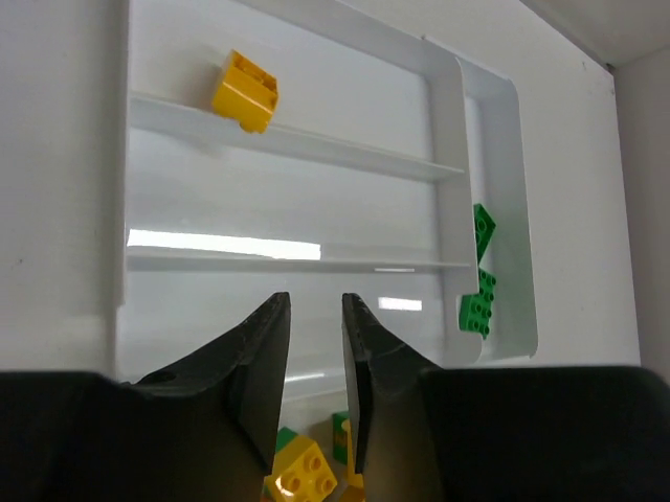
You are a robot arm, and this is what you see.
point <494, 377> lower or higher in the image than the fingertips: Lower
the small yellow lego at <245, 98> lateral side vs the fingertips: Left
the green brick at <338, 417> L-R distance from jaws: 0.7 centimetres to the right
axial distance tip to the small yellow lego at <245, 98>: 12.1 centimetres
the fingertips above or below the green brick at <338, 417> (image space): Above
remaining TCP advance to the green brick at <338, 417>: 1.0 centimetres
